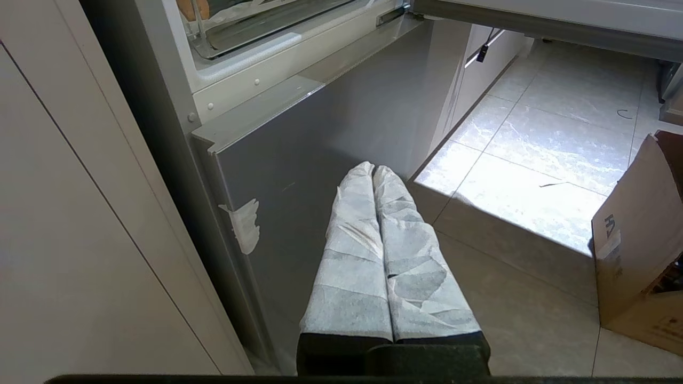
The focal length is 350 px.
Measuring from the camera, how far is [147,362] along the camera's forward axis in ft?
1.743

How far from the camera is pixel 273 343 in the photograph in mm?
767

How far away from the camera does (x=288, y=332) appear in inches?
31.67

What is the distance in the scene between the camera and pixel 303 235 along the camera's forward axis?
68.7 centimetres

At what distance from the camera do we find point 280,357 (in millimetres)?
830

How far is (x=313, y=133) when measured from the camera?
581 millimetres
